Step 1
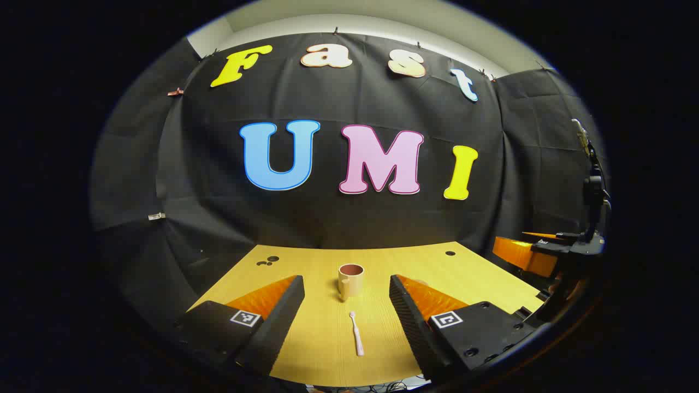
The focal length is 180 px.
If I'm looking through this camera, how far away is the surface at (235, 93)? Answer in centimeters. 52 centimeters
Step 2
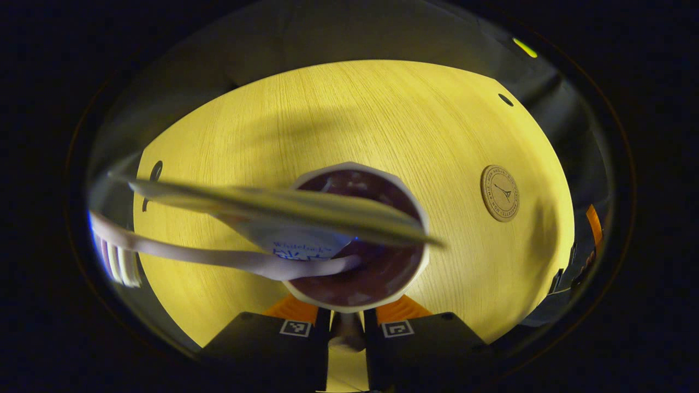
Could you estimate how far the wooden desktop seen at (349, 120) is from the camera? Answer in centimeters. 21 centimeters
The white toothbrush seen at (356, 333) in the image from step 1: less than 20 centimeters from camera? No
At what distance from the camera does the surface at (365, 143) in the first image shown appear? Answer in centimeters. 66 centimeters
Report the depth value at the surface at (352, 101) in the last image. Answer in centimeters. 21 centimeters
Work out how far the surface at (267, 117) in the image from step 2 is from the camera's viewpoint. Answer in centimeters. 21 centimeters
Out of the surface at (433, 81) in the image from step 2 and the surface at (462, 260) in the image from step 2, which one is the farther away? The surface at (433, 81) in the image from step 2
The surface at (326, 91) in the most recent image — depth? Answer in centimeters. 22 centimeters
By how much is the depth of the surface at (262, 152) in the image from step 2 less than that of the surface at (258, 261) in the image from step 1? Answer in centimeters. 43 centimeters
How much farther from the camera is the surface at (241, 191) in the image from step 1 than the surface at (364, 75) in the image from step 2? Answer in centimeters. 43 centimeters
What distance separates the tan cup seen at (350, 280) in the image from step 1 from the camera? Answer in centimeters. 46 centimeters
